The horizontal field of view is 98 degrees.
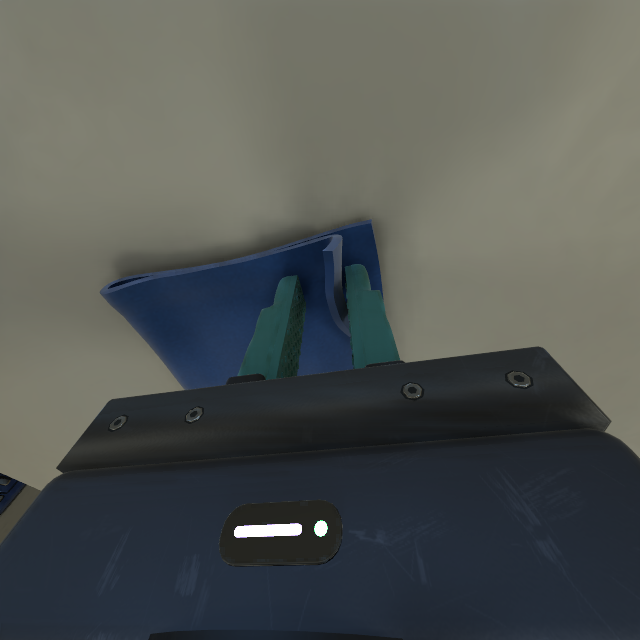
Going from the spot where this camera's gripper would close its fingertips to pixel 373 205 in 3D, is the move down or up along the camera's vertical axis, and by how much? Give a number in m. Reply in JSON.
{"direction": "up", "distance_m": 0.039}

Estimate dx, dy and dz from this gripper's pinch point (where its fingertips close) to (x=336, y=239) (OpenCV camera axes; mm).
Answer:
(5, -18, -28)

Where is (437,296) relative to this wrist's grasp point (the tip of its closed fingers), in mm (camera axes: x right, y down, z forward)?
(69, 4, 16)

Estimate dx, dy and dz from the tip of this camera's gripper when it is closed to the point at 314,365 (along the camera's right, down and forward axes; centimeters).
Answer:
(-0.6, 5.0, 4.0)

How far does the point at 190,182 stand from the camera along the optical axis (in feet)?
0.443

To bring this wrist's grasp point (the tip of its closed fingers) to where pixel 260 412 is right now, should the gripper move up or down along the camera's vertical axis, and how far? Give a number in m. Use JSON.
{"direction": "down", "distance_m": 0.039}

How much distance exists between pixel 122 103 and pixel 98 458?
140 millimetres

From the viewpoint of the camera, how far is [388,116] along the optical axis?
0.118 m

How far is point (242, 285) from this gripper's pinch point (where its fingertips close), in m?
0.046

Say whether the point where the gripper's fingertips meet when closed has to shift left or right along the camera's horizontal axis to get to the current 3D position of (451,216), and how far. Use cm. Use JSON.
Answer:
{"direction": "right", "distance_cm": 6.4}

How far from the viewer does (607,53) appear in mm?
105

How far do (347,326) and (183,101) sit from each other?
122 mm

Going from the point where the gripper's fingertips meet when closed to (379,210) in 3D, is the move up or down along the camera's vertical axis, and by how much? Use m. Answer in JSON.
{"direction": "up", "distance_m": 0.037}

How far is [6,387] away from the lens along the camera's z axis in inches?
9.08

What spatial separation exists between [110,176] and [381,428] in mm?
167

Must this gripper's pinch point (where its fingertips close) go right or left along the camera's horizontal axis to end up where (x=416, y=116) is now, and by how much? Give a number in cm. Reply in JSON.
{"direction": "right", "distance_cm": 3.8}

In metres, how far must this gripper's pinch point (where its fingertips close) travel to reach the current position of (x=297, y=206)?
0.043

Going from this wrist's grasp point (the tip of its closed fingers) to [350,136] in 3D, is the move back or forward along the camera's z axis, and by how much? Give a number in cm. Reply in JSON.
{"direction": "back", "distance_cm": 2.9}

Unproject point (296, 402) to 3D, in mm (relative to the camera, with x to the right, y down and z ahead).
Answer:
(-5, 19, 62)

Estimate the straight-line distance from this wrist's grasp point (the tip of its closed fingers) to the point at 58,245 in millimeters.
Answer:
152
